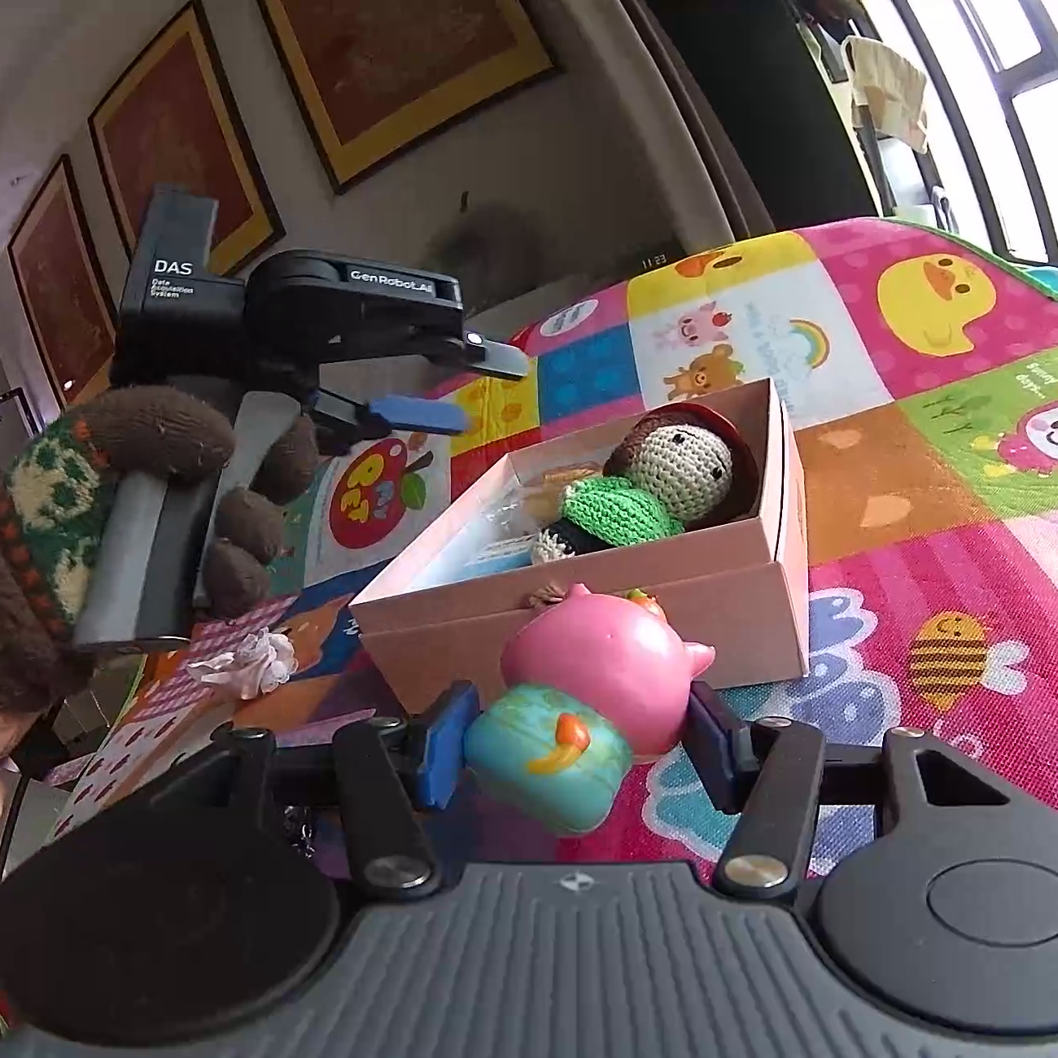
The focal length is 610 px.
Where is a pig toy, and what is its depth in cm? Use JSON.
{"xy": [597, 674], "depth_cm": 11.2}
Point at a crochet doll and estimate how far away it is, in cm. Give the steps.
Position in the image: (683, 468)
Opposite edges: (563, 498), (749, 450)
Size in pixels = √((749 − 563)² + (498 − 450)²) = 192 px
Real size ≈ 9.8 cm
Depth = focal length × real size ÷ size in pixels = 610 × 9.8 ÷ 192 = 31.1 cm
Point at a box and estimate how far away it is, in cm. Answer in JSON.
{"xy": [728, 585], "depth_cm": 20.4}
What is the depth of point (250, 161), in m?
1.34
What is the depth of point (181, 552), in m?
0.17
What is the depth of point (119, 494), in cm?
15.5
